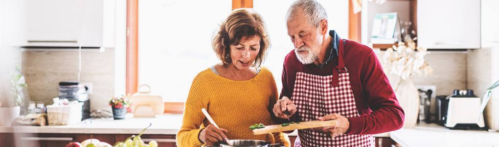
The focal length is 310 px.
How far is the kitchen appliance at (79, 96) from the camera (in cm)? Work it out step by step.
Edge pixels: (82, 83), (82, 120)
True size ~ 27.2 cm
Apparent size = 120 - 83 = 37 px
Distance = focal length * true size / apparent size = 310 * 27.2 / 37 = 227.9 cm
